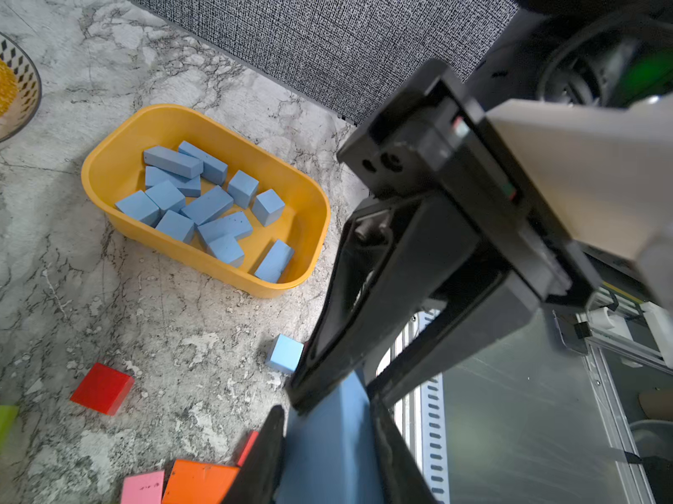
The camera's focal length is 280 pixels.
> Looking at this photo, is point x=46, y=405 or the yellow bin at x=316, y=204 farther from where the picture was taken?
the yellow bin at x=316, y=204
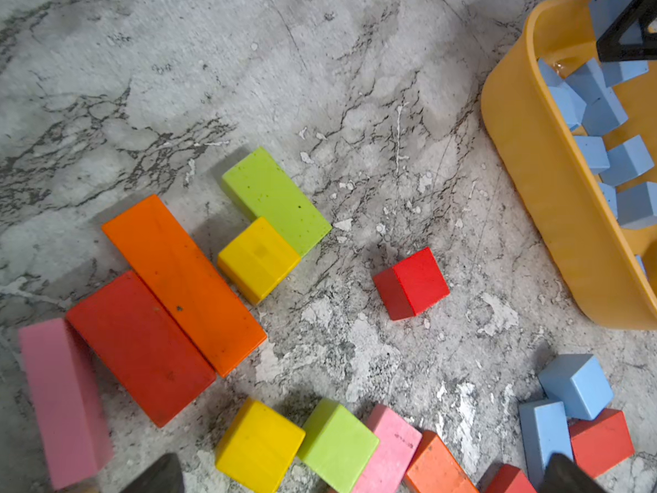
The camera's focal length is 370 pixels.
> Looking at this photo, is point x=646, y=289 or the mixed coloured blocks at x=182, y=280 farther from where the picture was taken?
point x=646, y=289
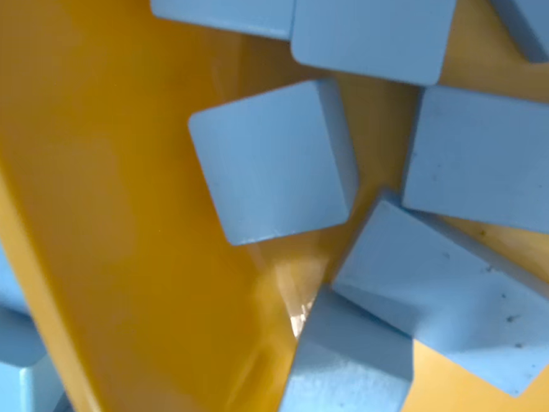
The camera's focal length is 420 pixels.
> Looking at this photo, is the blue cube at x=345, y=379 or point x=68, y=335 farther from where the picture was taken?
the blue cube at x=345, y=379
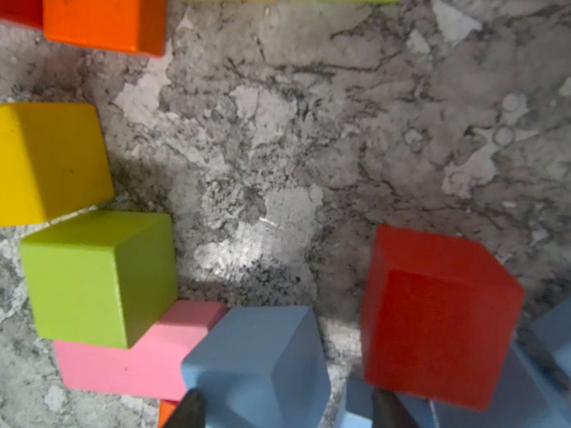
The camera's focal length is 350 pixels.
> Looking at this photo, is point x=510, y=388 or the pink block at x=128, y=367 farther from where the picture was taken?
the pink block at x=128, y=367
